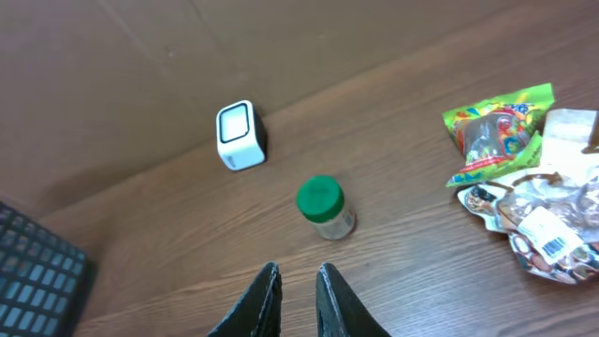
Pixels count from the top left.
Is the gap between the fingertips and the snack bag at (498, 140) smaller than 20 centimeters? Return a boolean.
Answer:
False
